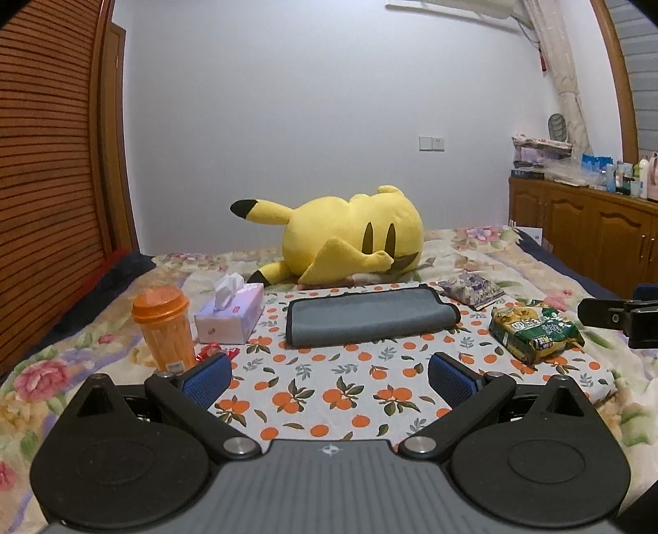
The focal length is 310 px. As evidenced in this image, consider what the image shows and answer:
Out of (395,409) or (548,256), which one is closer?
(395,409)

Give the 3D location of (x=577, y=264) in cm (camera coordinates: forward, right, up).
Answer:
(122.0, 127.9, 10.7)

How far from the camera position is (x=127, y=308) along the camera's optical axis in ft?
2.034

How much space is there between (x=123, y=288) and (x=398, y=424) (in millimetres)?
780

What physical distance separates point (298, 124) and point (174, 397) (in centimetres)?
182.2

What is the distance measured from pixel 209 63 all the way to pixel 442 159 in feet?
5.227

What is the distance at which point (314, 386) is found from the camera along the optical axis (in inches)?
15.30

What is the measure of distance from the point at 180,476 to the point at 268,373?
1.286ft

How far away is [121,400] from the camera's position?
0.070 m

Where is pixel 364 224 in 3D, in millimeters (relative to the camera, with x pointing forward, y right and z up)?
(779, 83, 156)

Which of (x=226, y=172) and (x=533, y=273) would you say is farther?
(x=226, y=172)

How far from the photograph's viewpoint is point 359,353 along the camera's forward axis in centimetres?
45.8

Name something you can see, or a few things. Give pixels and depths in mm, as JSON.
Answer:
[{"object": "orange-patterned cloth", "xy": [329, 386], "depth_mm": 389}]

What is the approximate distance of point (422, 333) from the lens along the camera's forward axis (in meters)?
0.499

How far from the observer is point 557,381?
7.8 centimetres

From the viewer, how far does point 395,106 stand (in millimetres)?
1596

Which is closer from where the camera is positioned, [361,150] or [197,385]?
[197,385]

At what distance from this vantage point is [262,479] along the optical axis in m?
0.049
